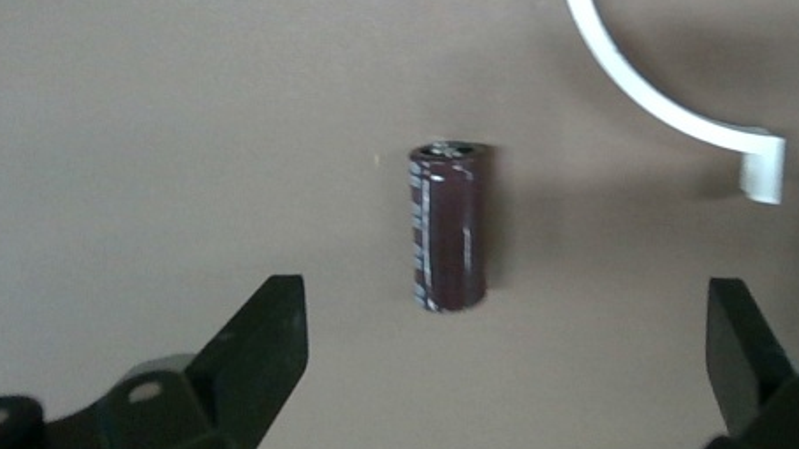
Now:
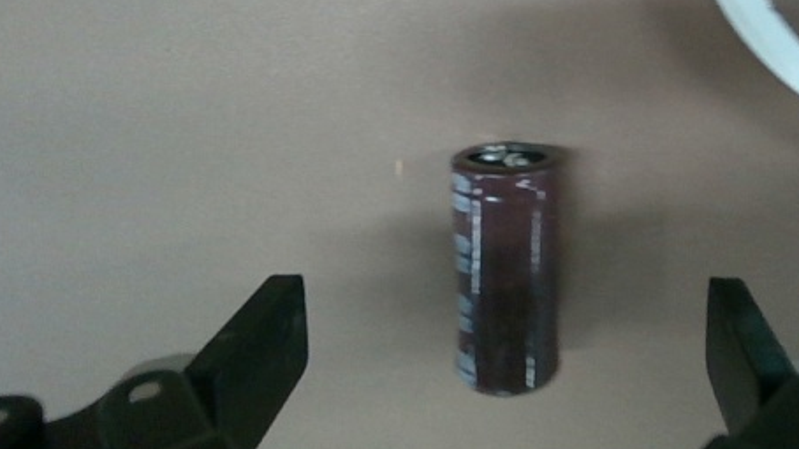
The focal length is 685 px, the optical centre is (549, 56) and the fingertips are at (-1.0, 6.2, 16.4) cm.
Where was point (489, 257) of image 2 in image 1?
[435, 218]
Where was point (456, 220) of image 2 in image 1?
[412, 193]
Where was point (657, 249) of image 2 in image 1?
[553, 213]
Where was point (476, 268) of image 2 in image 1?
[425, 225]
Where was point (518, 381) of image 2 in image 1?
[457, 302]
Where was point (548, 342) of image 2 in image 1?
[478, 275]
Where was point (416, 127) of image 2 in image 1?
[387, 131]
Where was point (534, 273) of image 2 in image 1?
[466, 229]
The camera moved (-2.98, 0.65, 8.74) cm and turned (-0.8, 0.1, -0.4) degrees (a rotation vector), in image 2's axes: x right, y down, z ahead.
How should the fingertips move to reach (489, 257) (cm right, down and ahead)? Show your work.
Same point in image 1: (435, 218)
Lens distortion: small
With the camera's turn undone = (435, 218) rotated by (0.8, -0.1, 0.4) degrees = (433, 207)
Shift in x = 433 - 489 = -56 px
Pixels from centre = 433 - 549 = -116 px
Depth = (focal length · move right - pixels from centre · move ahead) / shift = (685 · (-2.98) - (-116) · 8.74) / (-56) = (-2041.3 - (-1013.84)) / (-56) = -1027.46 / (-56) = 18.3 cm
Right of the camera = (x - centre x) · depth / focal length = (489 - 549) · 18.3 / 685 = -1.6 cm
Down from the camera = (y - centre y) · depth / focal length = (257 - 56) · 18.3 / 685 = 5.4 cm
From the fingertips = (right, down, depth) - fingertips = (-1.6, 5.4, 18.3) - (-1.0, 6.2, 16.4) = (-0.6, -0.8, 1.9) cm
If I closed now, would that point be between the fingertips? no
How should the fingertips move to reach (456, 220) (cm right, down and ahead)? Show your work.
Same point in image 1: (412, 193)
Lens distortion: small
With the camera's turn undone = (412, 193) rotated by (0.8, -0.1, 0.4) degrees = (410, 182)
Shift in x = 410 - 456 = -46 px
Pixels from centre = 410 - 549 = -139 px
Depth = (focal length · move right - pixels from centre · move ahead) / shift = (685 · (-2.98) - (-139) · 8.74) / (-46) = (-2041.3 - (-1214.86)) / (-46) = -826.44 / (-46) = 18.0 cm
Right of the camera = (x - centre x) · depth / focal length = (456 - 549) · 18.0 / 685 = -2.4 cm
Down from the camera = (y - centre y) · depth / focal length = (220 - 56) · 18.0 / 685 = 4.3 cm
From the fingertips = (right, down, depth) - fingertips = (-2.4, 4.3, 18.0) - (-1.0, 6.2, 16.4) = (-1.4, -1.9, 1.6) cm
If I closed now, would that point be between the fingertips? no
